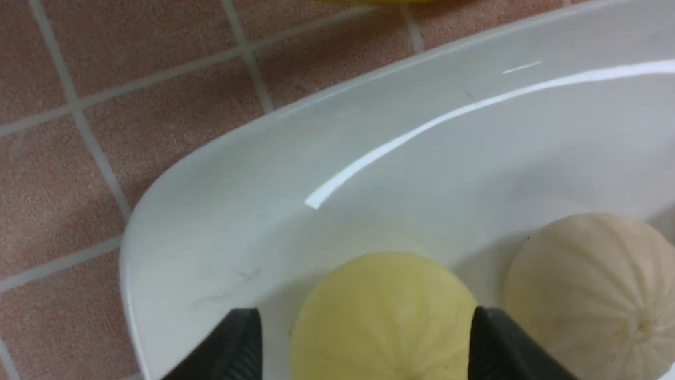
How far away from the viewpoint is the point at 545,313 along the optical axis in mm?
160

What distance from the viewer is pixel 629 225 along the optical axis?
0.17 meters

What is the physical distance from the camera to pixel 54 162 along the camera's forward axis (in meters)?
0.17

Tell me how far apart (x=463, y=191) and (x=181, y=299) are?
9.1 cm

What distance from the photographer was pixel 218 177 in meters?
0.17

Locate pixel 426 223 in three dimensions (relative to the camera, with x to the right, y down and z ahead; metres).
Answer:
(0.028, 0.011, 0.189)

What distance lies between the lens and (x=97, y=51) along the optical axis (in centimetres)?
17.1

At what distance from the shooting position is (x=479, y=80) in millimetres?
180

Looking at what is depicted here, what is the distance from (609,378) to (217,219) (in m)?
0.12

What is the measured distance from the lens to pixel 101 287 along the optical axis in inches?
7.04

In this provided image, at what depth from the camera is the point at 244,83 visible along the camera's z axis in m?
0.17

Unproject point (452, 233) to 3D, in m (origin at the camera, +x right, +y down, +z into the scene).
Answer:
(0.036, 0.014, 0.191)

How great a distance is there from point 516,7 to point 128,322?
14.6cm

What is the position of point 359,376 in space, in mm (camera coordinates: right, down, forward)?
(5, 46, 149)

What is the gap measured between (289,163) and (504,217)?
0.07 meters

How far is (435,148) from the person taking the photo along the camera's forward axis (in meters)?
0.18

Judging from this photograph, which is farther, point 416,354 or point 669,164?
point 669,164

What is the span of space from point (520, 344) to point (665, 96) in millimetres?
137

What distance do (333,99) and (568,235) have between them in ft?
0.24
